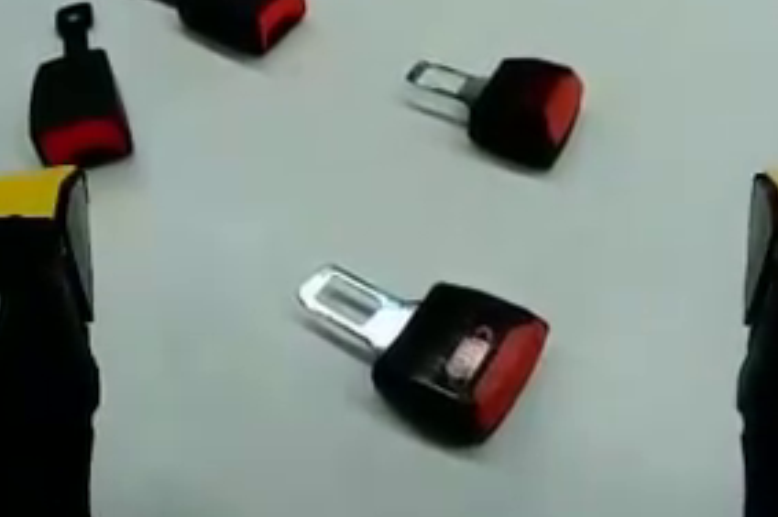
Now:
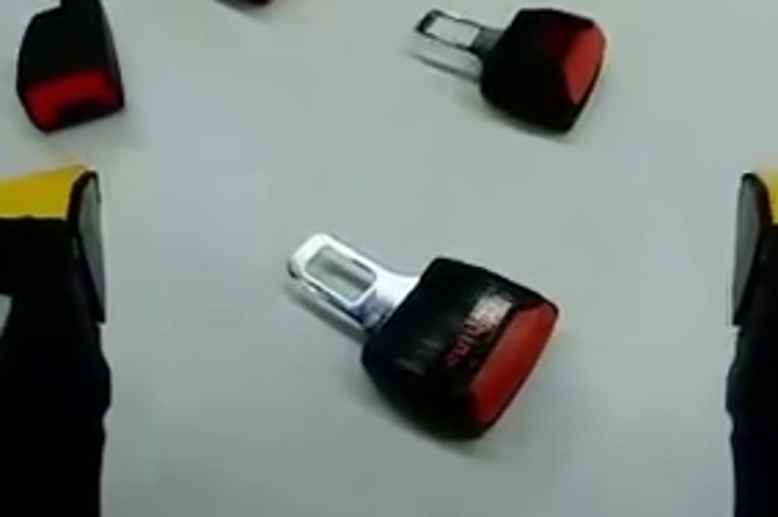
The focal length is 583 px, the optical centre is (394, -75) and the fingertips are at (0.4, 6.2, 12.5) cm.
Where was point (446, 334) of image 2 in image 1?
[448, 348]
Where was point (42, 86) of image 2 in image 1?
[54, 133]
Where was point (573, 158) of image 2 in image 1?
[558, 193]
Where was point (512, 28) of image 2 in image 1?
[497, 77]
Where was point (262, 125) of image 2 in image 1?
[265, 168]
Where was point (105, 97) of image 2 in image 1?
[115, 144]
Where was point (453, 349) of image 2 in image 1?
[455, 362]
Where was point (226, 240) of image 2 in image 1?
[235, 275]
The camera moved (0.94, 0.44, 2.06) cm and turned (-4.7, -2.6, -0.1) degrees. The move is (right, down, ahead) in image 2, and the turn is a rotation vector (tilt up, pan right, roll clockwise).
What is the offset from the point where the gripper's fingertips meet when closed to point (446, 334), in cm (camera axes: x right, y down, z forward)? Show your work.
Same point in image 1: (448, 348)
Lens distortion: too large to triangulate
Estimated depth ≈ 14.4 cm
Right of the camera ≈ 1.6 cm
Down from the camera ≈ 12.4 cm
From the fingertips = (right, down, depth) - fingertips = (1.6, 12.4, 14.4) - (0.4, 6.2, 12.5) = (1.2, 6.2, 1.9) cm
Is that point where the fingertips would close? no
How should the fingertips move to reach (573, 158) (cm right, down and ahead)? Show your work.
Same point in image 1: (558, 193)
Lens distortion: too large to triangulate
Estimated depth ≈ 22.8 cm
Right of the camera ≈ 7.7 cm
Down from the camera ≈ 10.0 cm
From the fingertips = (right, down, depth) - fingertips = (7.7, 10.0, 22.8) - (0.4, 6.2, 12.5) = (7.3, 3.8, 10.3) cm
Is that point where the fingertips would close? no
